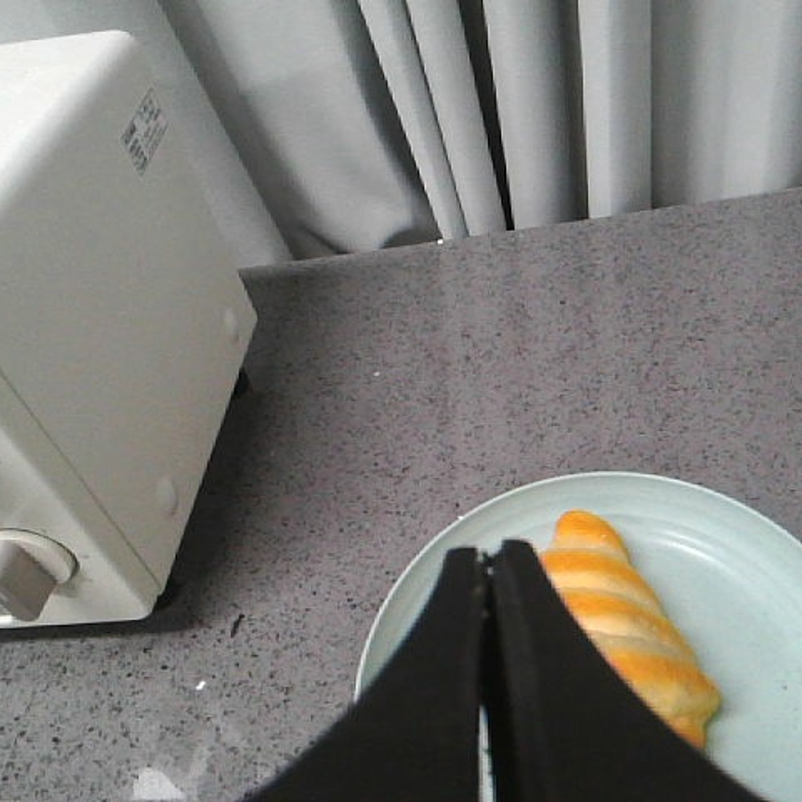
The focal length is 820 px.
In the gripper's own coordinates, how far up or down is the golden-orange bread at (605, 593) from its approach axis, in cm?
Down by 12 centimetres.
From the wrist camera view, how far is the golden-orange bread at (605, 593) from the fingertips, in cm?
Approximately 21 centimetres.
